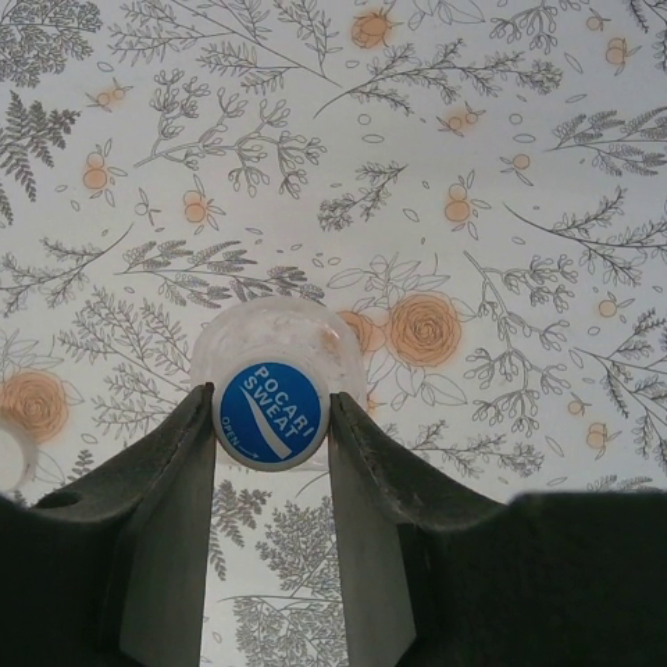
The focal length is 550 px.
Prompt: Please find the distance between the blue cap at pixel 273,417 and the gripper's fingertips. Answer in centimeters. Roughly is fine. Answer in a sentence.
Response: The blue cap at pixel 273,417 lies roughly 2 centimeters from the fingertips.

